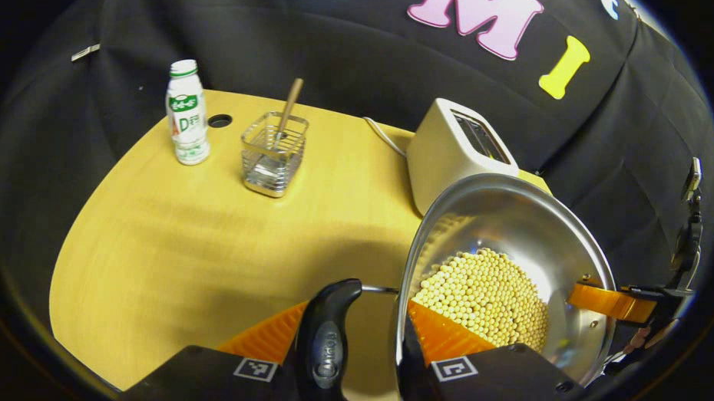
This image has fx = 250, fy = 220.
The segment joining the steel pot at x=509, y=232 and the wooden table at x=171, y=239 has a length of 40.9 cm.
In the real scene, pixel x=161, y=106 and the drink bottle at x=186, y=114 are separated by 49.2 cm, point to point.
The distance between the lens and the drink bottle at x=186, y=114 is 27.6 cm.
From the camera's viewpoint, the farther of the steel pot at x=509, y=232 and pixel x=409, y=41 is pixel x=409, y=41.
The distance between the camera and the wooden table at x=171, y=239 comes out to 25.5 cm.
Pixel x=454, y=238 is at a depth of 20.6 cm.
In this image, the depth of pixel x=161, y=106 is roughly 54.0 cm.
